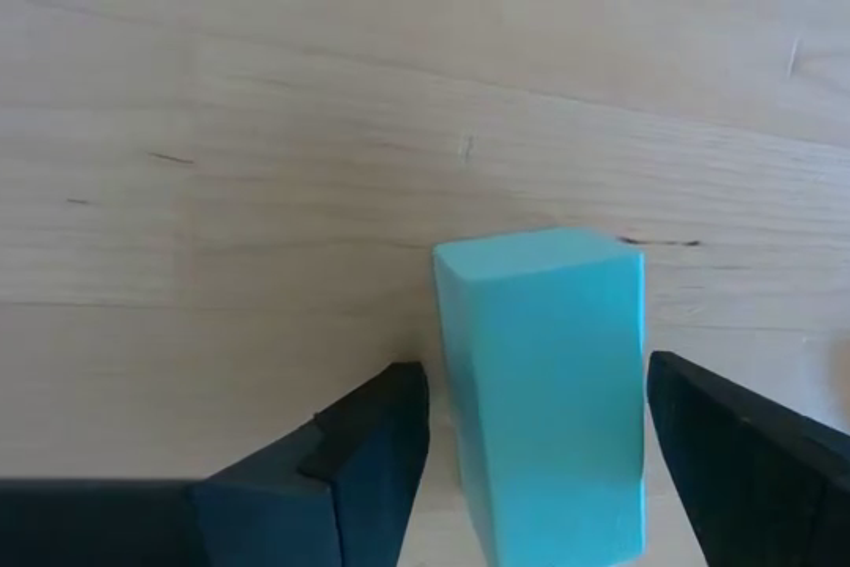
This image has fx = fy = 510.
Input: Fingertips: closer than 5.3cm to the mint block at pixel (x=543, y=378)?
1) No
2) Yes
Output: 2
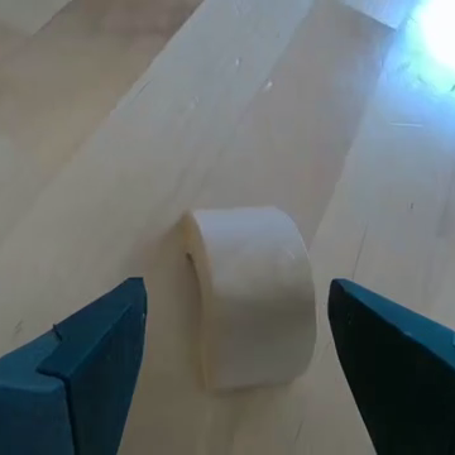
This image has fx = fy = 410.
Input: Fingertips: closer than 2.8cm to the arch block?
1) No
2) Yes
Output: 2
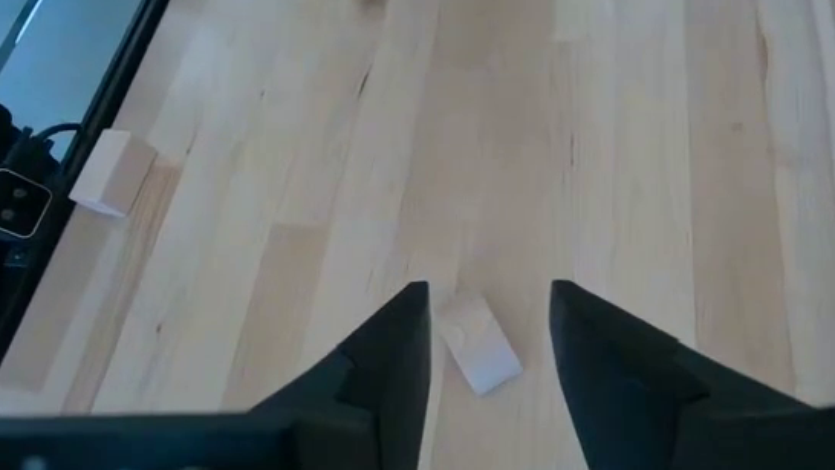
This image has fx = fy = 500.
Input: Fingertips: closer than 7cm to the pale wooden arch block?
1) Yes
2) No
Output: 2
